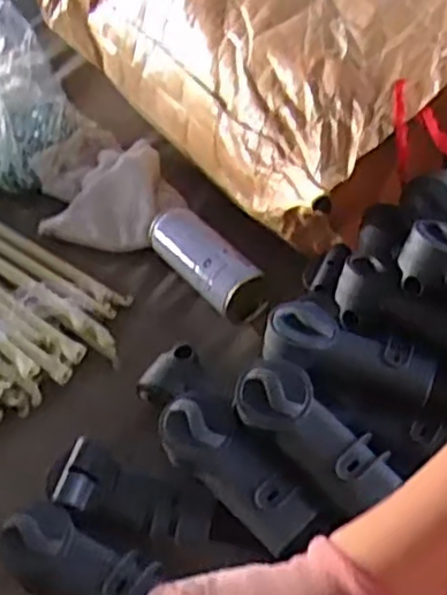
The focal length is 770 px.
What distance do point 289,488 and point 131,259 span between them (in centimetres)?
41.4

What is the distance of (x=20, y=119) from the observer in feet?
3.559

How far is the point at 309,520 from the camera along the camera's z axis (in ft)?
2.065

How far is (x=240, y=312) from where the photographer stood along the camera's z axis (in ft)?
2.834

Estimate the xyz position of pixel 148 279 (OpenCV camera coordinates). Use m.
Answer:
(-0.086, -0.020, 0.933)

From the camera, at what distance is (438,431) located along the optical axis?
0.671 metres

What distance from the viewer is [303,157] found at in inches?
31.62

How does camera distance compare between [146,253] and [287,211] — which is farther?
[146,253]

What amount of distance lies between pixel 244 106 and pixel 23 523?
49.5 centimetres

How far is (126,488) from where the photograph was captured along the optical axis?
714mm

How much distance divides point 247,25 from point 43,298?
1.259ft

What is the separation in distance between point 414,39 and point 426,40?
0.049 ft

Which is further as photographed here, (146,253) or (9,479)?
(146,253)

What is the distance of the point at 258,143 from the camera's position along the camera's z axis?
2.798 ft

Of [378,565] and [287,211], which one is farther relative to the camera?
[287,211]

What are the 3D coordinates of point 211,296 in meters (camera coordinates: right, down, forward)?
(-0.011, 0.000, 0.874)

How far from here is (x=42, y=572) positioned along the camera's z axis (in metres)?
0.672

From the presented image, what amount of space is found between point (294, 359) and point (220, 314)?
0.659 ft

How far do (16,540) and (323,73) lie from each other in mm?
547

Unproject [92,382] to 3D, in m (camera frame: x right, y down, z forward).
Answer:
(-0.136, 0.092, 0.833)

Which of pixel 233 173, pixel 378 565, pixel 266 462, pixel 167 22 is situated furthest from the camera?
pixel 167 22

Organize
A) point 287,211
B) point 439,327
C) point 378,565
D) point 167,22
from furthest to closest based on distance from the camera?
1. point 167,22
2. point 287,211
3. point 439,327
4. point 378,565

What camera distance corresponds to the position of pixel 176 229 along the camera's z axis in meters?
0.923
